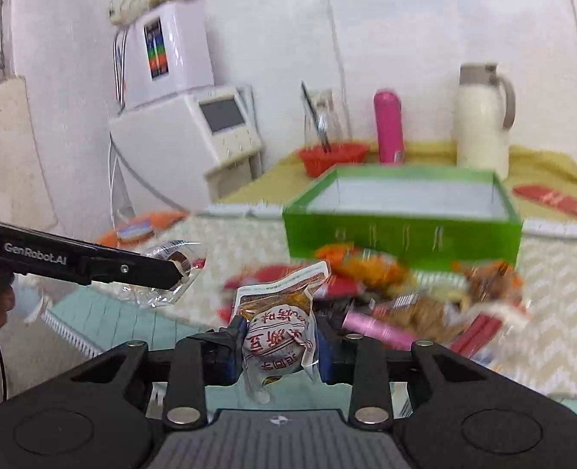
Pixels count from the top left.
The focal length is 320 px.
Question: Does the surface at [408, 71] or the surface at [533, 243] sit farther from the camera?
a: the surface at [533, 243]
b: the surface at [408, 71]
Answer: b: the surface at [408, 71]

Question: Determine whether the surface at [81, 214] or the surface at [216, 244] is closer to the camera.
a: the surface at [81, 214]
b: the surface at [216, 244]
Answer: b: the surface at [216, 244]

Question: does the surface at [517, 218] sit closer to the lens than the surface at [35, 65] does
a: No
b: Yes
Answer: b: Yes

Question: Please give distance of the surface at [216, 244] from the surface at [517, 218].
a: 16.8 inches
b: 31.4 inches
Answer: a: 16.8 inches

